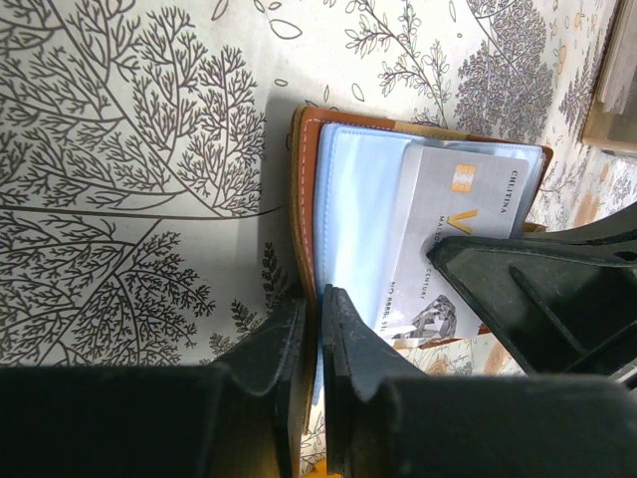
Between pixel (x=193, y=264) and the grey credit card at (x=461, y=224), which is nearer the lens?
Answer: pixel (x=193, y=264)
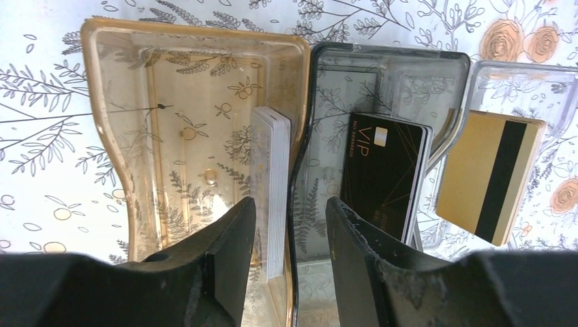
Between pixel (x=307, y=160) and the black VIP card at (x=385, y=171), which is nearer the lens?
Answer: black VIP card at (x=385, y=171)
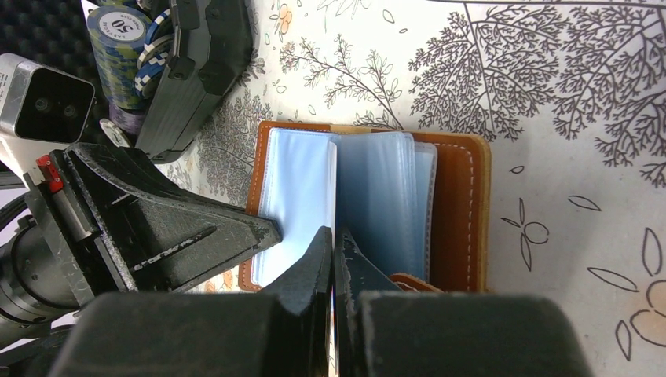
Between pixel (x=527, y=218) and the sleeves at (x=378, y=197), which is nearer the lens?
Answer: pixel (x=527, y=218)
